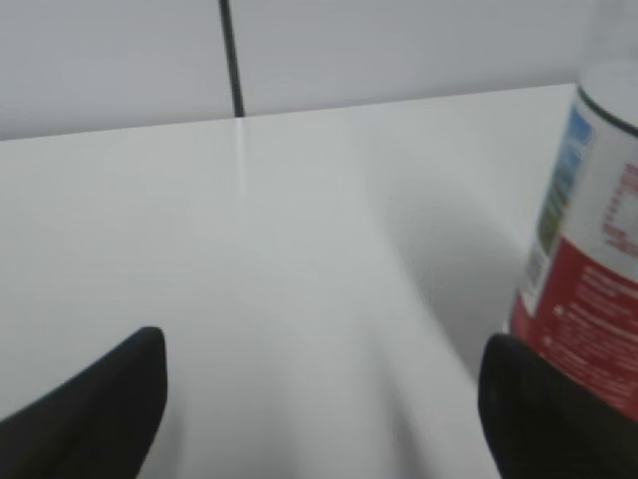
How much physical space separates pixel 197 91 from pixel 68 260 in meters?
0.185

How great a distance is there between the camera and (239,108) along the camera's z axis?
1.330 ft

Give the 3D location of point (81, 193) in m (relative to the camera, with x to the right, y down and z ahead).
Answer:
(-0.149, -0.018, 0.309)

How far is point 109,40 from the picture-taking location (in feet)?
1.165

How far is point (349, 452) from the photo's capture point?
0.172m

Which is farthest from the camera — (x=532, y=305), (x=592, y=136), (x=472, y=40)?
(x=472, y=40)

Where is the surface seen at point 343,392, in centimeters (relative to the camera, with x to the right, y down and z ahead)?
(0.9, 6.6, 19.1)

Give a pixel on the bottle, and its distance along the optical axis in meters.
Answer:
(590, 259), 0.125 meters

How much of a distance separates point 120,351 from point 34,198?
24.5cm

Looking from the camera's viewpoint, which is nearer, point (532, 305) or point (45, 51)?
point (532, 305)

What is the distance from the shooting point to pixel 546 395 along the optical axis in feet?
0.295

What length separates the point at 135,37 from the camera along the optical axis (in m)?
0.357

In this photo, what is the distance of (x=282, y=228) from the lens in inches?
10.97

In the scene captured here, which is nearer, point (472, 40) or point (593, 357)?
point (593, 357)

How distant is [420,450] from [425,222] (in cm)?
13.8

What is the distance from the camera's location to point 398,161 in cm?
34.0

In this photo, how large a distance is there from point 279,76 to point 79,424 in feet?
1.144

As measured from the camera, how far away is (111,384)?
0.091 m
